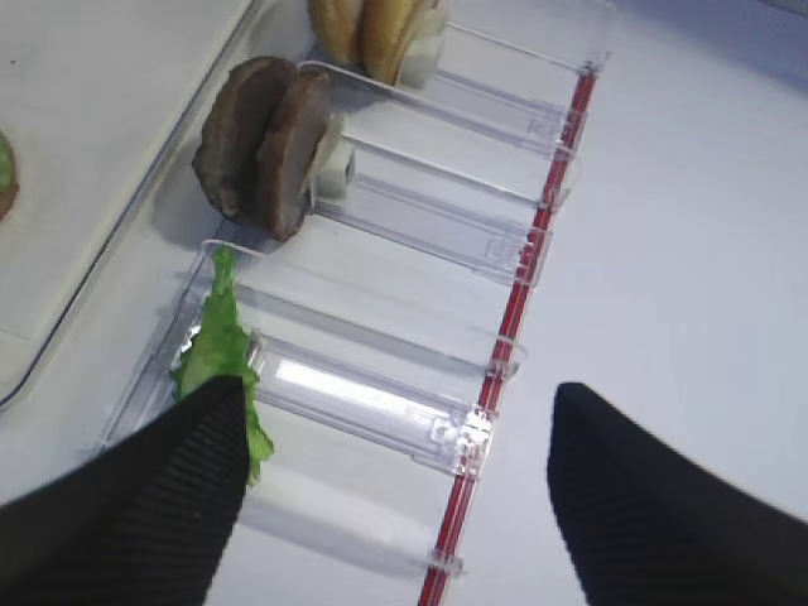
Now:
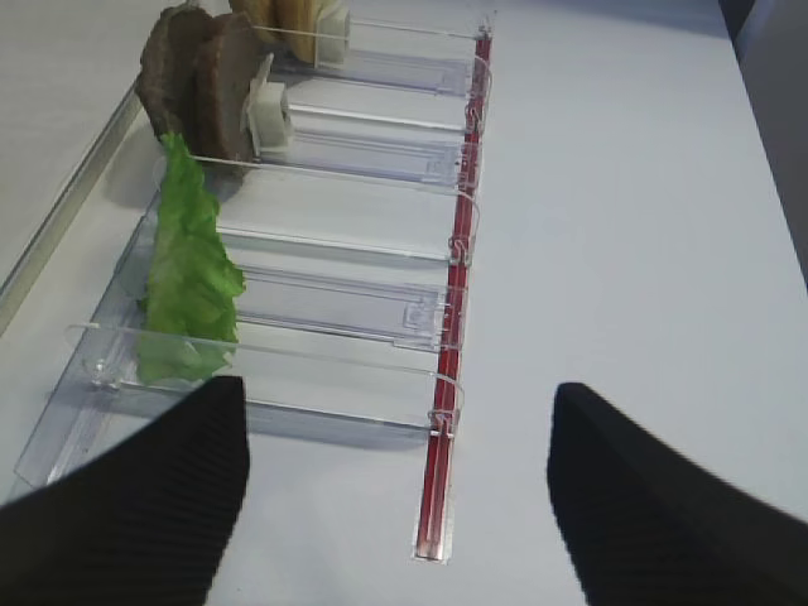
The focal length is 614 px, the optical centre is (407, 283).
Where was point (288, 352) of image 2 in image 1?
[309, 450]
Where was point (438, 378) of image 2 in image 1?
[448, 507]
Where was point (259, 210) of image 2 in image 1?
[306, 270]
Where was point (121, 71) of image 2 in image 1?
[187, 59]
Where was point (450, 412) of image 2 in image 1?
[451, 547]
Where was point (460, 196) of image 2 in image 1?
[515, 286]
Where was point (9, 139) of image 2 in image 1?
[64, 135]
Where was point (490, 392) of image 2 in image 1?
[495, 532]
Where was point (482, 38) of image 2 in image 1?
[587, 75]
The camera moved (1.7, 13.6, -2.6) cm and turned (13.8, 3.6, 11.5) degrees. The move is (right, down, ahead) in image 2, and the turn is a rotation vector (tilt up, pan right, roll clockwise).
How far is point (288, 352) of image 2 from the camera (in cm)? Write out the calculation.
Same point in image 1: (309, 450)
Lens distortion: small
Without the rotation = (309, 450) rotated by (-13.8, -3.6, -11.5) degrees = (312, 649)
Disparity in y = 649 − 352 = 297 px
Pixels from centre = 649 − 283 = 366 px
Depth = (focal length × move down − pixels from centre × move ahead) / disparity = (614 × 13.6 − 366 × (-2.6)) / 297 = (8350.4 − (-951.6)) / 297 = 9302 / 297 = 31.3 cm
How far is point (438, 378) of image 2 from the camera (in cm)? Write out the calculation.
Same point in image 1: (448, 507)
Lens distortion: small
Without the rotation = (448, 507) rotated by (-13.8, -3.6, -11.5) degrees = (477, 681)
Disparity in y = 681 − 378 = 303 px
Pixels from centre = 681 − 283 = 398 px
Depth = (focal length × move down − pixels from centre × move ahead) / disparity = (614 × 13.6 − 398 × (-2.6)) / 303 = (8350.4 − (-1034.8)) / 303 = 9385.2 / 303 = 31.0 cm
